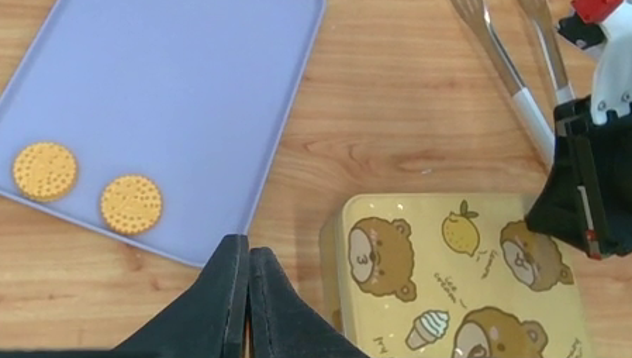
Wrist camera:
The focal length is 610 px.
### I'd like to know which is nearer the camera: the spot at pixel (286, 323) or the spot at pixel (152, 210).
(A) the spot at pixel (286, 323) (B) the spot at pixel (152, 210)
A

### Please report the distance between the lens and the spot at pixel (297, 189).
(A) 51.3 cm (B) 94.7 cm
A

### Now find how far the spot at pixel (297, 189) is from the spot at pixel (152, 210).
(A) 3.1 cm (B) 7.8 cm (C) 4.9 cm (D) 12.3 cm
D

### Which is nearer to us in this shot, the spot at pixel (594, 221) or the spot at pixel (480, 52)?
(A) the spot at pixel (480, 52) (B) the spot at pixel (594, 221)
B

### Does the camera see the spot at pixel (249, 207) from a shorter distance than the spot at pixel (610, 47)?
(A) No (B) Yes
A

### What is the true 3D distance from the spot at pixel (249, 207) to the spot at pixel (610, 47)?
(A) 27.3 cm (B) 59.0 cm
A

